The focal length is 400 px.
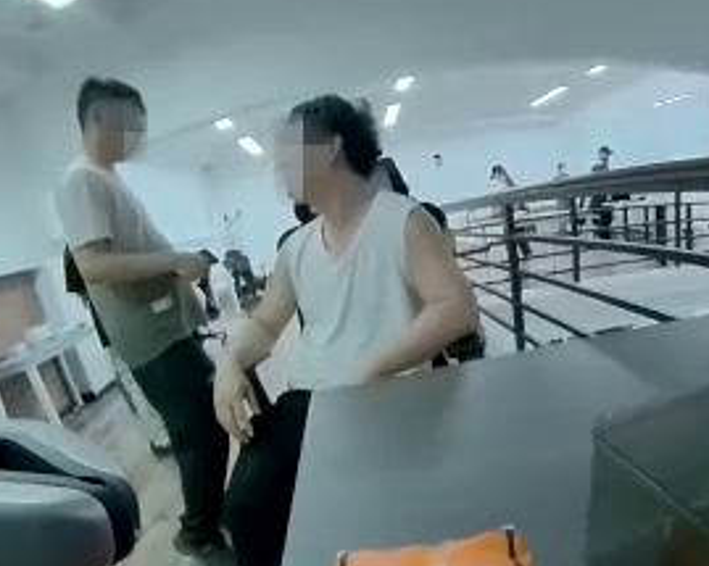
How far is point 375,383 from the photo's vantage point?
1.797ft

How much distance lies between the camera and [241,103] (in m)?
3.242

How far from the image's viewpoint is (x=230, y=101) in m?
3.236

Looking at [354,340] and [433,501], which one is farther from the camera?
[354,340]

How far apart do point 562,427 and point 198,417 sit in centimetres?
114.2

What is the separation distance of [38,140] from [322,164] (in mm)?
3901

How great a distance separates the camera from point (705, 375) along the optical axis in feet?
1.196

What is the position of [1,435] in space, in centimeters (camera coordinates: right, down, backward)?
(-13.3, 4.8, -11.4)

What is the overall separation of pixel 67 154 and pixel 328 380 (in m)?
3.843

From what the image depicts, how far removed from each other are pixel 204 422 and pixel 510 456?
1123 millimetres

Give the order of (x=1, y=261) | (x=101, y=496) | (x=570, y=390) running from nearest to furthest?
(x=101, y=496) < (x=570, y=390) < (x=1, y=261)

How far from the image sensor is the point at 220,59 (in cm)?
312.5

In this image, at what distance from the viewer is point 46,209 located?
3.447 metres

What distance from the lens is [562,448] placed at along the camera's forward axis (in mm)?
306

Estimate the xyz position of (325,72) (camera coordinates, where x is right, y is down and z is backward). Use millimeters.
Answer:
(-228, -1680, -3173)

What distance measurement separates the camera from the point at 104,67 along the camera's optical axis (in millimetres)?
3078

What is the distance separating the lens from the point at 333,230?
88.0 centimetres

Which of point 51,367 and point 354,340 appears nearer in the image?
point 354,340

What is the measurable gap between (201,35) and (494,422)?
369.1cm

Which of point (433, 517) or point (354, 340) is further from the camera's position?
point (354, 340)

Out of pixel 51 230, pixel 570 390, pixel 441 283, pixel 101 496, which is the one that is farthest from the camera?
pixel 51 230

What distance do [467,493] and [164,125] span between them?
3.770 m

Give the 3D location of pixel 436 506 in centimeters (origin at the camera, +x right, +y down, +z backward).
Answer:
(6.4, 16.9, -27.0)
